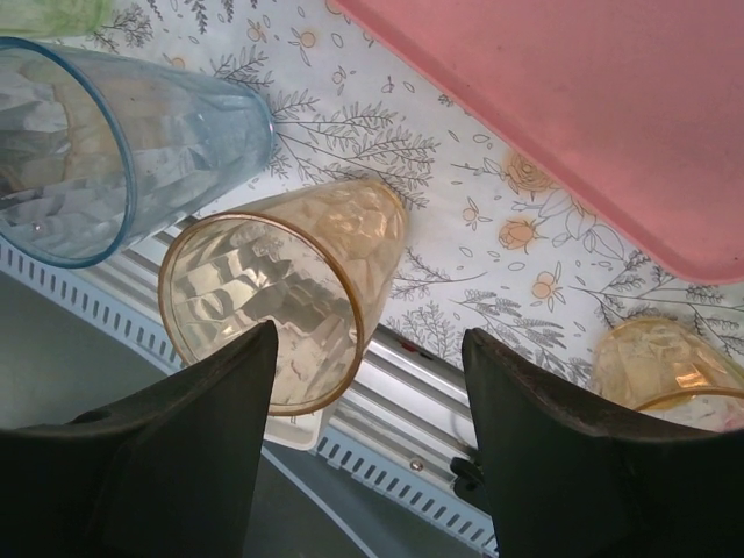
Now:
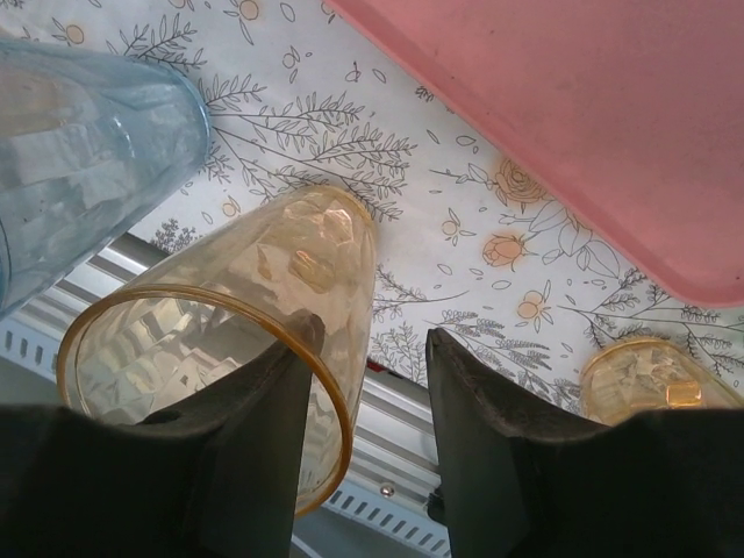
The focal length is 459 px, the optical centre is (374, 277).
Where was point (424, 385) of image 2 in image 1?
[453, 363]
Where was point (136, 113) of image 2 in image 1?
[221, 113]
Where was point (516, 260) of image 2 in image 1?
[529, 244]
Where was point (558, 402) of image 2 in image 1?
[575, 381]
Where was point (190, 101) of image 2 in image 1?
[260, 111]
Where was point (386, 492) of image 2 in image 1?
[415, 467]
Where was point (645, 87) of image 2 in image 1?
[633, 88]
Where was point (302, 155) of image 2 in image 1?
[346, 153]
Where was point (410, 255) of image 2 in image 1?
[436, 239]
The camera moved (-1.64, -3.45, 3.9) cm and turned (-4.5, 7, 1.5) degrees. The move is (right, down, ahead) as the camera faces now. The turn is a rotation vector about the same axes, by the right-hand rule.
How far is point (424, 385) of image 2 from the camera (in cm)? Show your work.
In image 1: (453, 363)
Lens distortion: small
Corrected for the turn = (453, 363) rotated by (4.5, -7, -1.5) degrees = (397, 324)
Parallax in y = 324 − 385 = -61 px
Pixels from centre = 324 − 277 = 47 px
Depth = (focal length × move down − pixels from centre × move ahead) ÷ parallax = (459 × (-3.45) − 47 × 3.9) ÷ (-61) = (-1583.55 − 183.3) ÷ (-61) = -1766.85 ÷ (-61) = 29.0 cm
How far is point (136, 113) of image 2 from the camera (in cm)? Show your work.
In image 1: (221, 113)
Lens distortion: small
Corrected for the turn = (221, 113) rotated by (4.5, -7, -1.5) degrees = (144, 66)
Parallax in y = 66 − 113 = -47 px
Pixels from centre = 66 − 277 = -211 px
Depth = (focal length × move down − pixels from centre × move ahead) ÷ parallax = (459 × (-3.45) − (-211) × 3.9) ÷ (-47) = (-1583.55 − (-822.9)) ÷ (-47) = -760.65 ÷ (-47) = 16.2 cm
